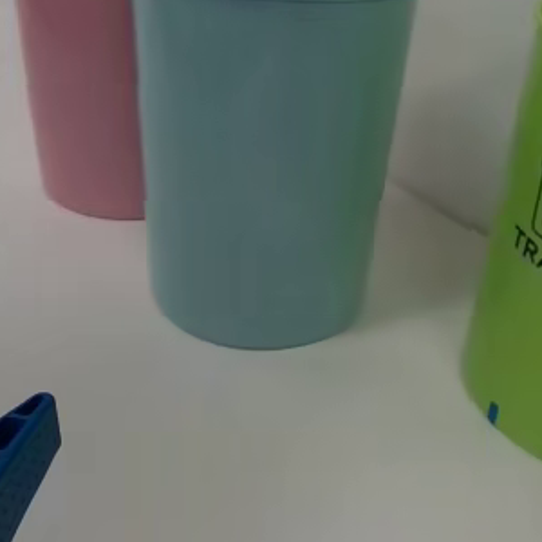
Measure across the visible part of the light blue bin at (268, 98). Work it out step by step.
Actual span ~ 14.0 cm
Edges: (143, 136), (391, 136)
Span in pixels = 391 - 143 = 248 px
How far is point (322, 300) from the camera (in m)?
0.434
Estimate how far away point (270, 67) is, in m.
0.336
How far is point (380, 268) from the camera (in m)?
0.526
